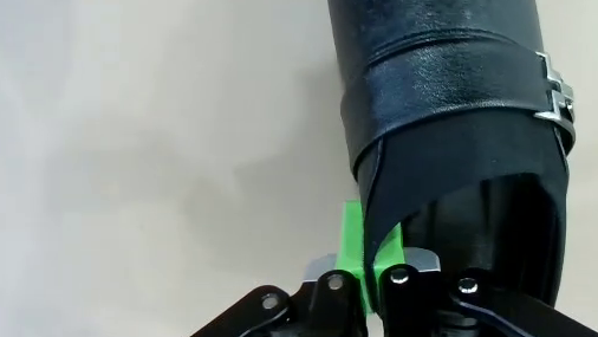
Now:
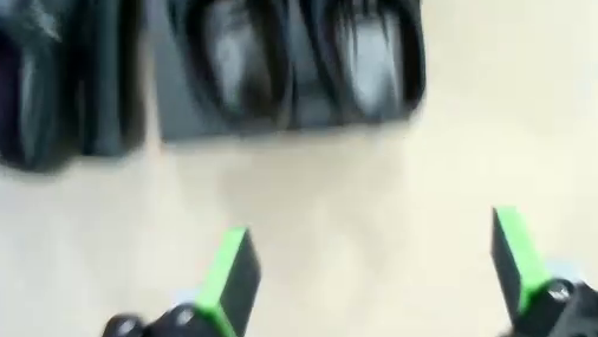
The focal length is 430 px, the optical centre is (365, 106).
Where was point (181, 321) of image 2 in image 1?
on the gripper
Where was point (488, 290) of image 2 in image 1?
hidden
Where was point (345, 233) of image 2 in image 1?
[123, 10]
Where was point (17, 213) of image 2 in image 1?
out of view
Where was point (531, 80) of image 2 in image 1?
out of view
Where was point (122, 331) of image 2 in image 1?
on the gripper
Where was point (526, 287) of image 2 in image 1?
on the gripper
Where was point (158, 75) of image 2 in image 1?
out of view
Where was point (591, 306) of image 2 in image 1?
on the gripper
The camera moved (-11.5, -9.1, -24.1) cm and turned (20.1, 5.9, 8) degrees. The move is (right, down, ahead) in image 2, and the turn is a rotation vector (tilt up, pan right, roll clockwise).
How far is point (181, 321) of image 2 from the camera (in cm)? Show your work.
Same point in image 1: it moves with the camera, so can't triangulate
Depth ≈ 10.0 cm
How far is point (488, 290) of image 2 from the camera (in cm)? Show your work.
Same point in image 1: hidden, so can't triangulate
Depth ≈ 43.2 cm
